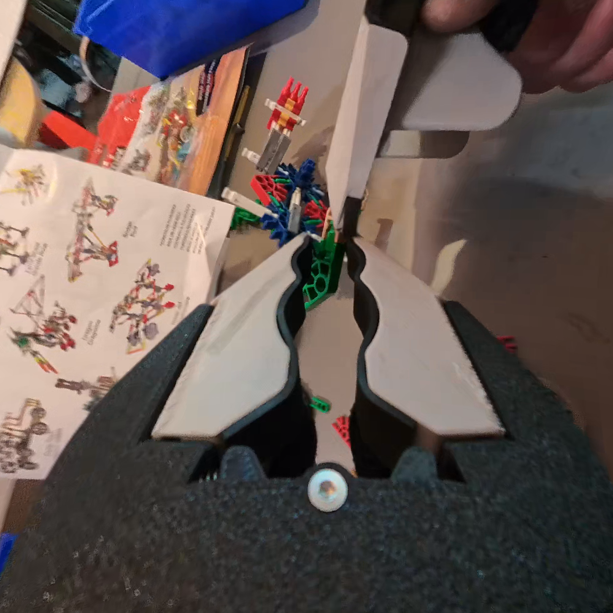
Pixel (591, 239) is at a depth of 16.2 cm.
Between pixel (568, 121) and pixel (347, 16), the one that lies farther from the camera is pixel (347, 16).
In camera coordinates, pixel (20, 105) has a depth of 23.8 cm.
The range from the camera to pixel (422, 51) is 10.2 cm.
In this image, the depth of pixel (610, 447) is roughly 15.1 cm.
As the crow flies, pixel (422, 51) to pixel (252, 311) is 10.1 cm.
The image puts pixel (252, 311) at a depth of 9.4 cm.
